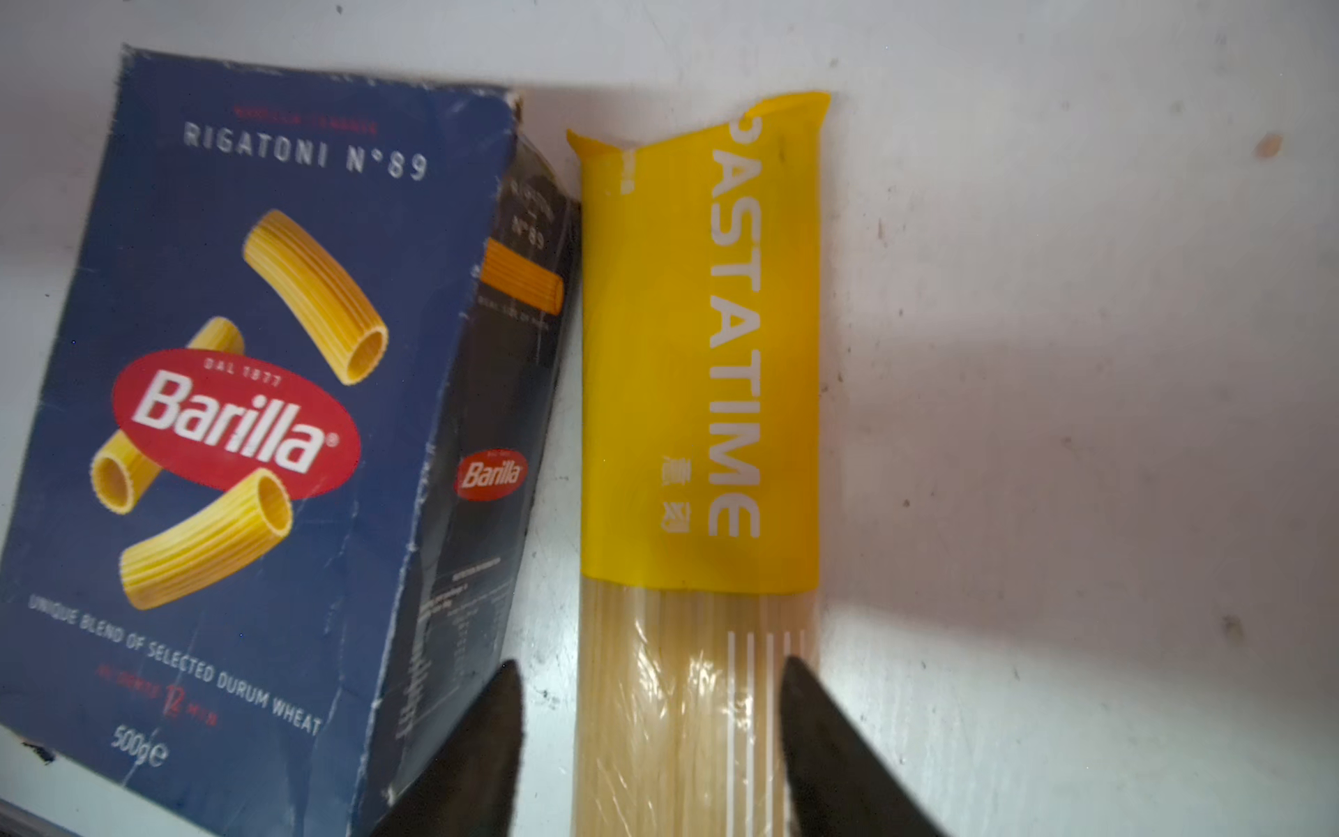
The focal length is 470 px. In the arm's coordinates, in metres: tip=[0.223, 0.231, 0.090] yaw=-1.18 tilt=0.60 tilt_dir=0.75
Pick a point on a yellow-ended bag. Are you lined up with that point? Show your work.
Yellow-ended bag: at (699, 437)
Spot straight below the gripper: (677, 605)
Gap right in the picture ≈ 0.007 m
Gap up in the picture ≈ 0.049 m
Picture right, in the arm's axes = (cos(yaw), sin(yaw)) = (cos(-1.18), sin(-1.18)) = (0.381, -0.925)
Picture up, in the arm's axes = (-sin(yaw), cos(yaw)) = (0.925, 0.381)
Move = gap right × picture right + gap up × picture up = 0.007 × (0.381, -0.925) + 0.049 × (0.925, 0.381) = (0.048, 0.012) m
New position = tip + move = (0.223, 0.231) + (0.048, 0.012) = (0.271, 0.243) m
Length of the move = √(0.048² + 0.012²) = 0.049 m
Lined up (within 0.02 m)? 0.049 ≥ 0.02, so no
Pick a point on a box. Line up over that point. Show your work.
Box: at (286, 446)
Spot straight below the gripper: (677, 605)
Gap right in the picture ≈ -0.103 m
Gap up in the picture ≈ 0.047 m
Picture right, in the arm's axes = (cos(yaw), sin(yaw)) = (cos(-1.18), sin(-1.18)) = (0.381, -0.925)
Picture up, in the arm's axes = (-sin(yaw), cos(yaw)) = (0.925, 0.381)
Move = gap right × picture right + gap up × picture up = -0.103 × (0.381, -0.925) + 0.047 × (0.925, 0.381) = (0.004, 0.113) m
New position = tip + move = (0.223, 0.231) + (0.004, 0.113) = (0.227, 0.344) m
Length of the move = √(0.004² + 0.113²) = 0.113 m
Lined up to begin with (within 0.02 m)? 0.113 ≥ 0.02, so no
